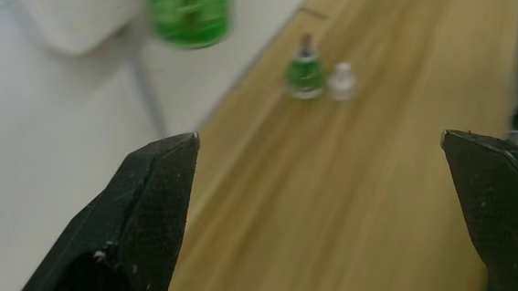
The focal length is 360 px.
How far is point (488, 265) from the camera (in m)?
0.08
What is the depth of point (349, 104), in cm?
41.8
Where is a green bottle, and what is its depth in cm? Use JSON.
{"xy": [305, 72], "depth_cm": 38.7}
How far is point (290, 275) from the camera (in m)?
0.30
